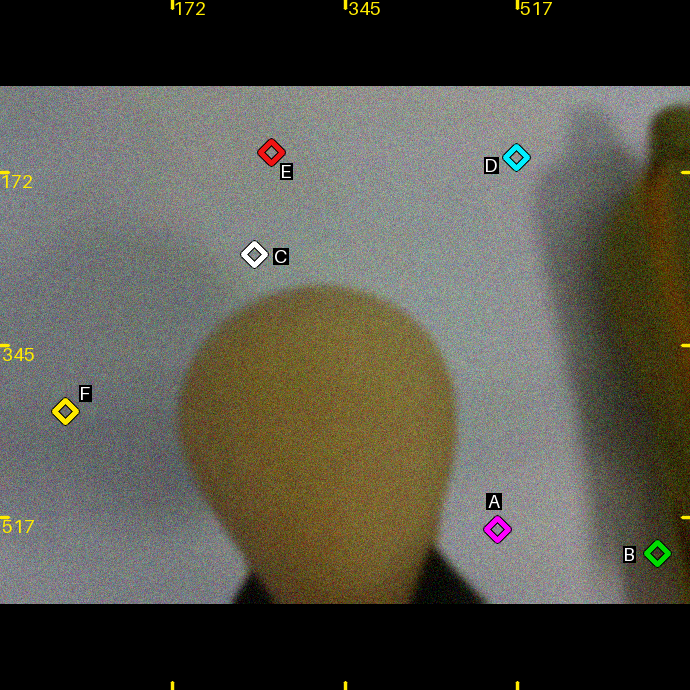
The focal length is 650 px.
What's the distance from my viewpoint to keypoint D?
23.1 cm
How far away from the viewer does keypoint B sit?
22.2 cm
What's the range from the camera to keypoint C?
23.0 cm
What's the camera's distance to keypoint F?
22.7 cm
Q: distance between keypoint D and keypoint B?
14.3 cm
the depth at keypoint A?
22.3 cm
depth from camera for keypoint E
23.3 cm
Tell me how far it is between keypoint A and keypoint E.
15.2 cm
